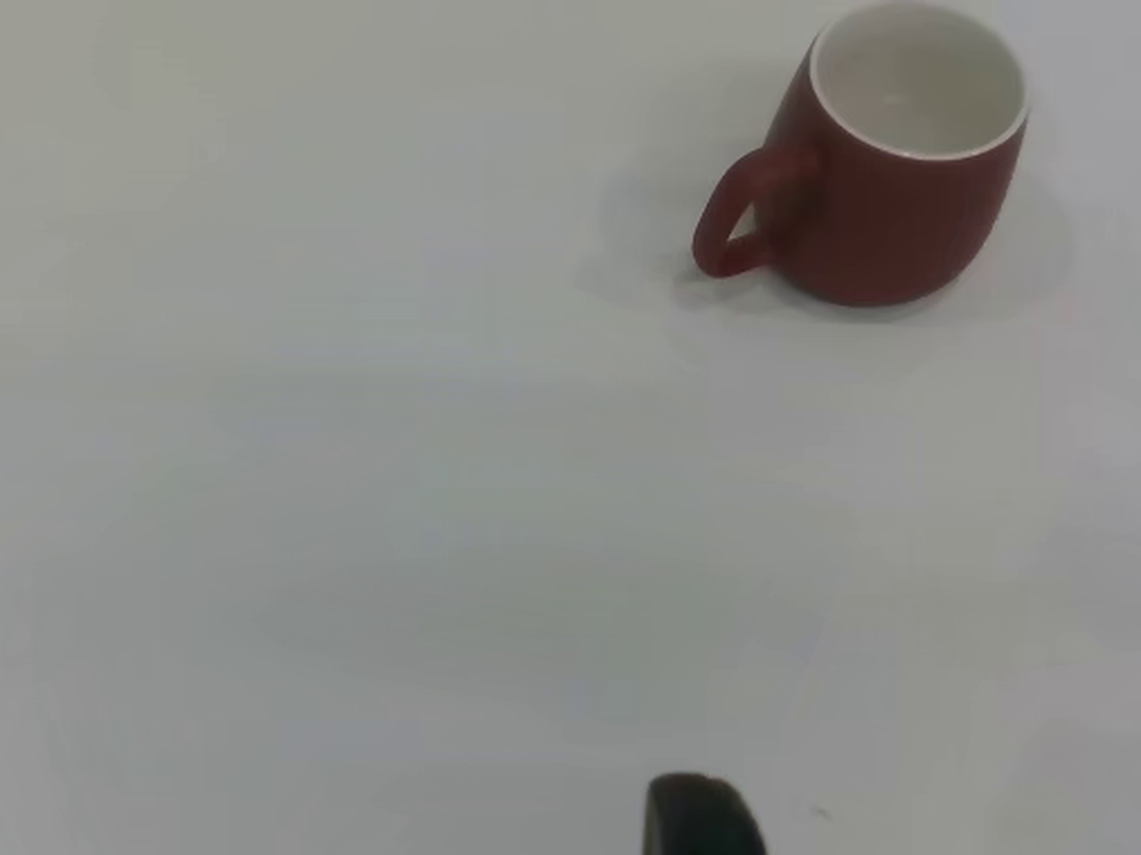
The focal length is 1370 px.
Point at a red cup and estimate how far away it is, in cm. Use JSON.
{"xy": [894, 169], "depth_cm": 49.2}
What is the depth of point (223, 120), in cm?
61.1
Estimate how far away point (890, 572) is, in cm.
50.8
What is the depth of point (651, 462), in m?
0.532
